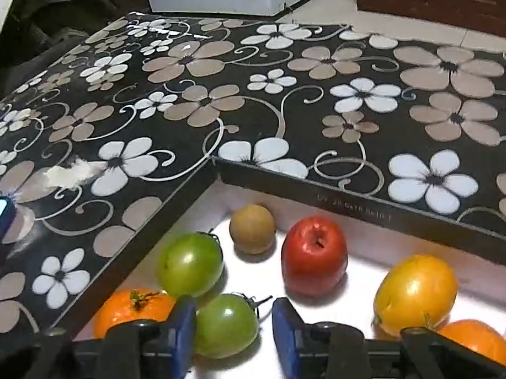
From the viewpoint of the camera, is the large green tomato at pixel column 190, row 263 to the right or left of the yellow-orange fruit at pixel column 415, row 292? Left.
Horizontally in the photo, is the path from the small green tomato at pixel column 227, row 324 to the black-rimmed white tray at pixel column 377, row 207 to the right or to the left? Right.
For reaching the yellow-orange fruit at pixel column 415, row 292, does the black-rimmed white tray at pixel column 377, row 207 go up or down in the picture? Down.
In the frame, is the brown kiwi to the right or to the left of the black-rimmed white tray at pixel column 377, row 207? Left.
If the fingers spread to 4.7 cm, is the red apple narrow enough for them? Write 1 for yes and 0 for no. 1
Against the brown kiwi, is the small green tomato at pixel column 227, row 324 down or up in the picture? Down.
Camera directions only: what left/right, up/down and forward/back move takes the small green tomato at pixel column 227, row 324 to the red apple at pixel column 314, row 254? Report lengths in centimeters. 3.8 cm right; 2.6 cm up; 1.7 cm forward.
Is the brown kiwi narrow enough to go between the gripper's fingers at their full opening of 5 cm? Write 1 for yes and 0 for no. 1
